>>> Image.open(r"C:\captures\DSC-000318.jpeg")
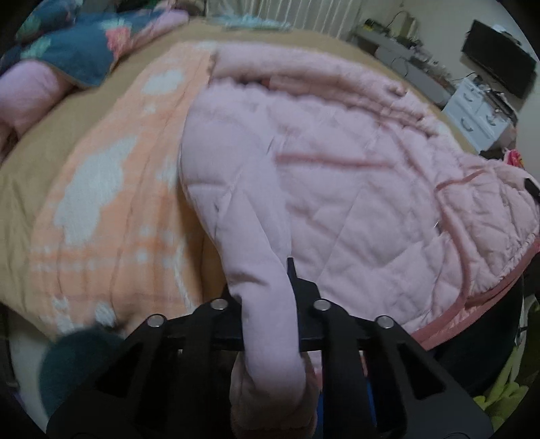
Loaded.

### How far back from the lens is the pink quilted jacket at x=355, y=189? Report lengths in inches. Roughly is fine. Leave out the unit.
6

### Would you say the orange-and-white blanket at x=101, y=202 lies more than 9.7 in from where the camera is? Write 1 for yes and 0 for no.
0

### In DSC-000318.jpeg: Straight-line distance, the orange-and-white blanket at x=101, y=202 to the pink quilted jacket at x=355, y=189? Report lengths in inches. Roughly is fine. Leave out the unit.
9

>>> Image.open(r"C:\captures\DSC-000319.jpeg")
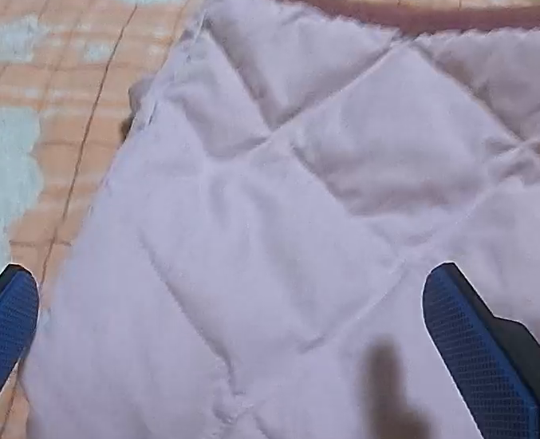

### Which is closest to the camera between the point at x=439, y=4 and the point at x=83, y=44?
point at x=83, y=44

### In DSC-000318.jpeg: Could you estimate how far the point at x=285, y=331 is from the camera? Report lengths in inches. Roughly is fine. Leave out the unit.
3

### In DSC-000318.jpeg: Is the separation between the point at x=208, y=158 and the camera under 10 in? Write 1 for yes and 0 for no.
1

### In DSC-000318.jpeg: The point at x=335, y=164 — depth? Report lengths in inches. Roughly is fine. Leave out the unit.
7

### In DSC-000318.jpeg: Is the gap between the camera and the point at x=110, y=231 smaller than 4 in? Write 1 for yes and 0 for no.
0

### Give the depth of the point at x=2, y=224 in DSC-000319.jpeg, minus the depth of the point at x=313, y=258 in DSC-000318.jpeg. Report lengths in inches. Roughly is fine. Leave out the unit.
4

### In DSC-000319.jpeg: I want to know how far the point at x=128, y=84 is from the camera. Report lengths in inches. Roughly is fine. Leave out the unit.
13

